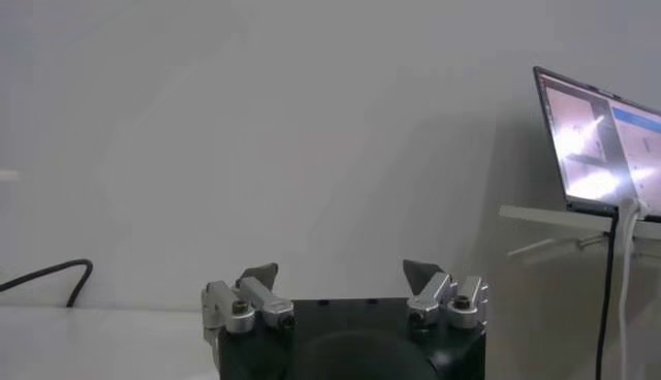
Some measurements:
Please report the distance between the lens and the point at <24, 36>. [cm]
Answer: 42.8 cm
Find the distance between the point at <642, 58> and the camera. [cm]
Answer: 79.1 cm
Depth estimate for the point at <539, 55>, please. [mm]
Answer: 693 mm
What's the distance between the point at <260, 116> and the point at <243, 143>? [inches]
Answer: 2.0 in
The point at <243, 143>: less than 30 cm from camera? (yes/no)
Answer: no
